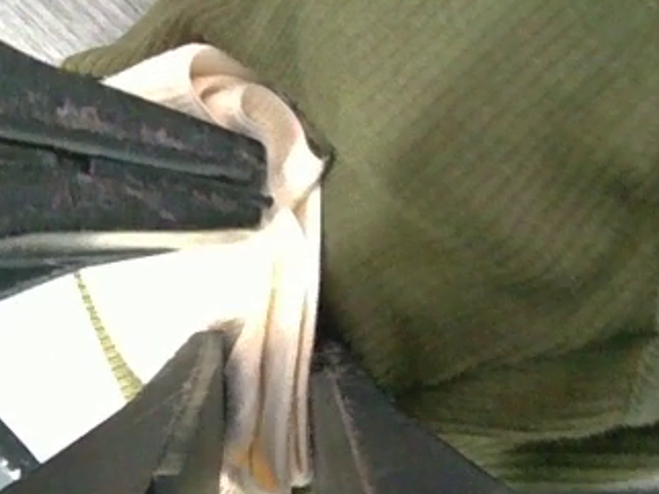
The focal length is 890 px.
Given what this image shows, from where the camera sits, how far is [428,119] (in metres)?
0.117

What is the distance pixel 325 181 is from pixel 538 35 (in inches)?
1.50

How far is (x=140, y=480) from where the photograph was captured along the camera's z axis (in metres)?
0.085

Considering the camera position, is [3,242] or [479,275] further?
[479,275]

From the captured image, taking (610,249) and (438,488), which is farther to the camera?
(610,249)

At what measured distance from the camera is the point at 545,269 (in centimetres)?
11.6

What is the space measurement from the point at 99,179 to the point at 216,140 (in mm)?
20

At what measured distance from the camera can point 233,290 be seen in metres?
0.142

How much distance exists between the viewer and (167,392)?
11.4cm

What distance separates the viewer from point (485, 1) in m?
0.111

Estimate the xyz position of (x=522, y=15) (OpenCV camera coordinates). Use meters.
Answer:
(0.023, -0.028, 0.110)

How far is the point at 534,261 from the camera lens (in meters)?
0.116

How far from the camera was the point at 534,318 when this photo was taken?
0.391ft

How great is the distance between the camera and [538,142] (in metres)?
0.112

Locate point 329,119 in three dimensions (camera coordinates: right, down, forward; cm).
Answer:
(0.0, -1.8, 12.8)

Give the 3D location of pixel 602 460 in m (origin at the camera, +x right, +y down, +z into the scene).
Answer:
(0.037, 0.029, 0.123)

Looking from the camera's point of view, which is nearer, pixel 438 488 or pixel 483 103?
pixel 438 488

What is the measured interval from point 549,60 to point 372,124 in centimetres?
2.5

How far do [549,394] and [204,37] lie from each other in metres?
0.072

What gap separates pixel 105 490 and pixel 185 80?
64mm
